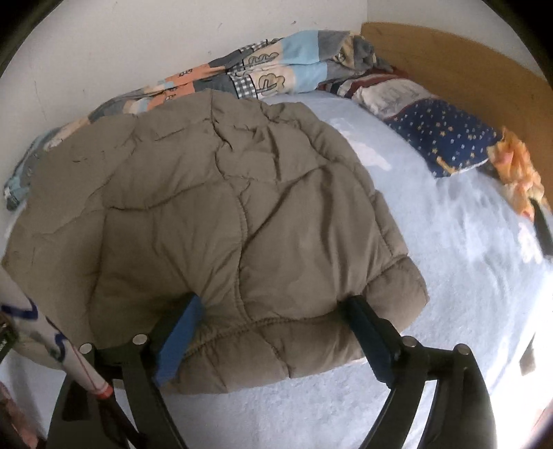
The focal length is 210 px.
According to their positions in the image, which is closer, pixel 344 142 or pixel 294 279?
pixel 294 279

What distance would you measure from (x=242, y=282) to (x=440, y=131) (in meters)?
0.52

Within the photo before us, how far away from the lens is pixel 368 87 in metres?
0.52

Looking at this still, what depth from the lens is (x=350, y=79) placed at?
565mm

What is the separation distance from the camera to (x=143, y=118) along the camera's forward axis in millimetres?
189

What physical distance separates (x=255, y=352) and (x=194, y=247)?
61 millimetres

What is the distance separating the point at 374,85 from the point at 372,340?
773mm

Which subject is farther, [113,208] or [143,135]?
[143,135]

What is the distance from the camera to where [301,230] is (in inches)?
4.69

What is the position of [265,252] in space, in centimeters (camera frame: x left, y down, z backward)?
(0.4, 0.8, -11.3)

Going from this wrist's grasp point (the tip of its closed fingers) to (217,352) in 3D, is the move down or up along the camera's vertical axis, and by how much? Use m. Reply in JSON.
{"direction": "down", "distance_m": 0.019}

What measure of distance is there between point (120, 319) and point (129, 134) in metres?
0.20

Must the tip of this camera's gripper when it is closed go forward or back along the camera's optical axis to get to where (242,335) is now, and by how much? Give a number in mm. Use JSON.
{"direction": "back", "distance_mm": 34}

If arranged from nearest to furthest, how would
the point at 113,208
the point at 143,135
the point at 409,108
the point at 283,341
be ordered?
1. the point at 283,341
2. the point at 113,208
3. the point at 143,135
4. the point at 409,108

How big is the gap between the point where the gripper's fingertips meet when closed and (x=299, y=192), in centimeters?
6.9

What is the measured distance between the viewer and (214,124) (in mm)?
174

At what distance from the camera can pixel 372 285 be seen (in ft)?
0.34

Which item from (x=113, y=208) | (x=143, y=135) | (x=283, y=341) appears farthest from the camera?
(x=143, y=135)

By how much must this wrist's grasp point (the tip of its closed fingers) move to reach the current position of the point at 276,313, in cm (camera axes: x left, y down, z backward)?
(-0.1, 0.0, 3.1)

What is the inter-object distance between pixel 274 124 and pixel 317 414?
264mm

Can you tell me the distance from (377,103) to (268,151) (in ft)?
1.86

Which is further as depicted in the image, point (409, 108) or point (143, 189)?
point (409, 108)

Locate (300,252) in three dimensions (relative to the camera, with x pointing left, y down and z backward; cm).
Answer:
(-1.4, 0.7, -11.2)

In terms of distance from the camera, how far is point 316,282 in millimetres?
104

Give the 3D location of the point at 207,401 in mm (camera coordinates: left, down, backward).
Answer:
(49, 123, -121)

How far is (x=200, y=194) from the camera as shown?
0.403 feet

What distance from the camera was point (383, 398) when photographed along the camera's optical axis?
0.375ft
